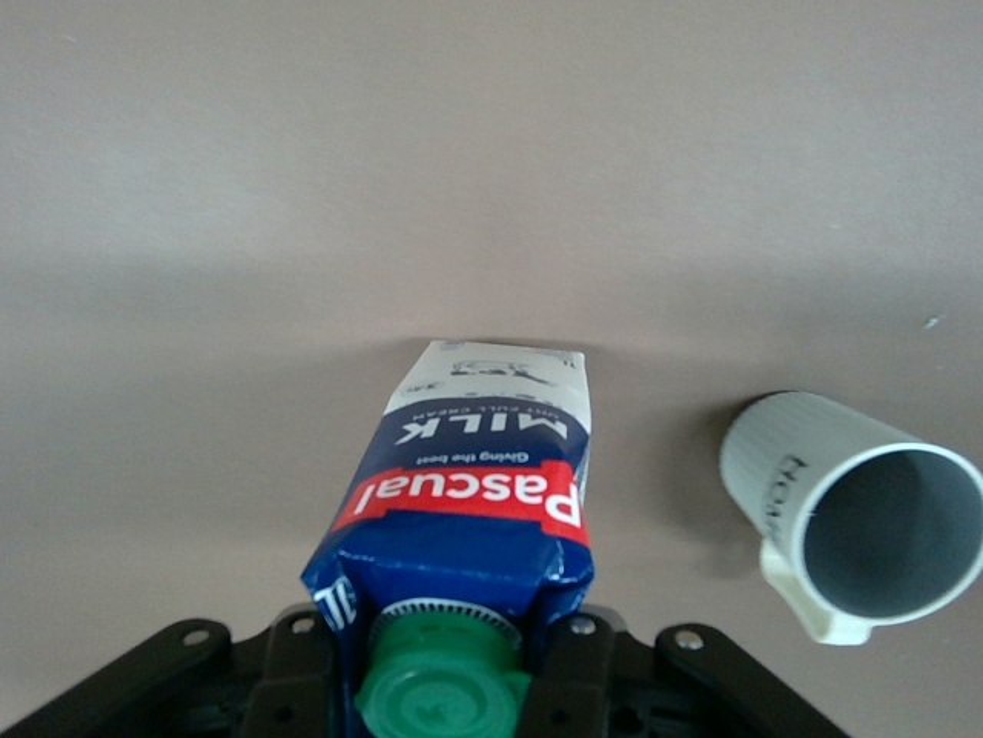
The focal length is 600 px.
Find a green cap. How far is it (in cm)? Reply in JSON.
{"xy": [446, 677], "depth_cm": 10.9}
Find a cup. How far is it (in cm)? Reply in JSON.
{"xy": [865, 511], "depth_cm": 30.6}
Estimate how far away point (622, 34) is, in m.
0.290
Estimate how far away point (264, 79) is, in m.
0.297
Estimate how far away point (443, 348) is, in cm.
27.2
